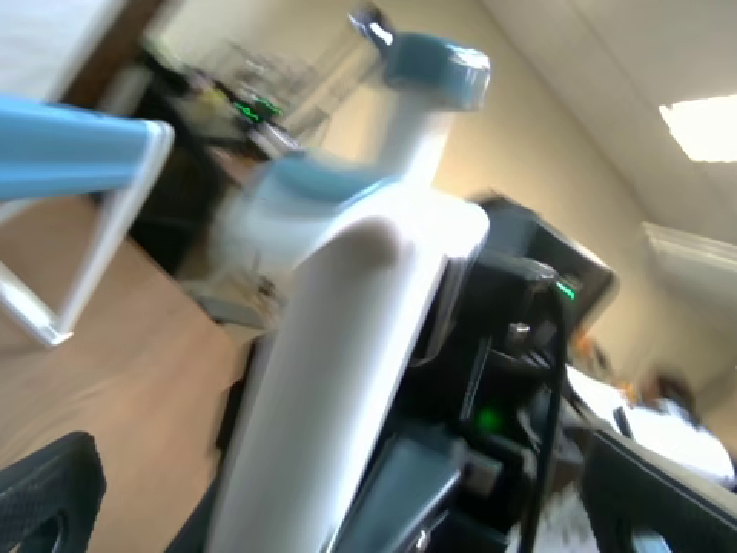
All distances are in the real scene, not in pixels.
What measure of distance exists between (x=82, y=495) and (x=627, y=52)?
4315 mm

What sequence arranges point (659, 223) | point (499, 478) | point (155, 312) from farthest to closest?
point (659, 223), point (155, 312), point (499, 478)

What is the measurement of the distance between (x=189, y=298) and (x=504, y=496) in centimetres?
84.4

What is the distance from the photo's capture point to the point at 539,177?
4.41 meters

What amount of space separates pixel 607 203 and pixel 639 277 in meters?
0.76

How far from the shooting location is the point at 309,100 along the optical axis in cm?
371.2

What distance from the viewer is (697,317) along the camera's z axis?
192.61 inches

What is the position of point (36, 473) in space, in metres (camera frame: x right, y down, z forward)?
(-0.055, 0.032, 0.077)

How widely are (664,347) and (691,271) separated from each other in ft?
2.58

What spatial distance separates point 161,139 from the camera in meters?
0.54

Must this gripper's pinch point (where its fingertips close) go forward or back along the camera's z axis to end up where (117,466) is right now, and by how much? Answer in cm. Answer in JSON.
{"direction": "forward", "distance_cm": 41.3}

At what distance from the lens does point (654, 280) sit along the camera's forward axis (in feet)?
15.63

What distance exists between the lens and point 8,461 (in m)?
0.42

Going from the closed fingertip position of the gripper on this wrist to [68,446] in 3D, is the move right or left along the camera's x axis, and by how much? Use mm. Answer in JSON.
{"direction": "left", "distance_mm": 47}

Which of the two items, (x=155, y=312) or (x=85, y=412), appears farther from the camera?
(x=155, y=312)

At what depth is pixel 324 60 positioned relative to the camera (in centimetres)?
365.5

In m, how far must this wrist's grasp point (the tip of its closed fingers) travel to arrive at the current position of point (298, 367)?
0.02

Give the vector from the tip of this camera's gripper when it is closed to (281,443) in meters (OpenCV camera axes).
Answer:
(-0.010, -0.003, 0.003)

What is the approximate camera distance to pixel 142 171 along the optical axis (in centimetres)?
53.9

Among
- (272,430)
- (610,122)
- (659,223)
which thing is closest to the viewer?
(272,430)

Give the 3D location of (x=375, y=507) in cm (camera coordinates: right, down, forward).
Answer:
(0.2, 5.9, 12.7)

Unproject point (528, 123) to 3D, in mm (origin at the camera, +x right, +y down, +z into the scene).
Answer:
(1349, -1295, 4334)

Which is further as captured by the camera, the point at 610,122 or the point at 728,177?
the point at 610,122

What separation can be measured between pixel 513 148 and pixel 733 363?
10.036ft

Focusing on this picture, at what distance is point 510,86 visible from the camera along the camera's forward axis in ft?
14.00

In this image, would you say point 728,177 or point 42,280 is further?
point 728,177

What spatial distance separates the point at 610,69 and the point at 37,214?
414.1 centimetres
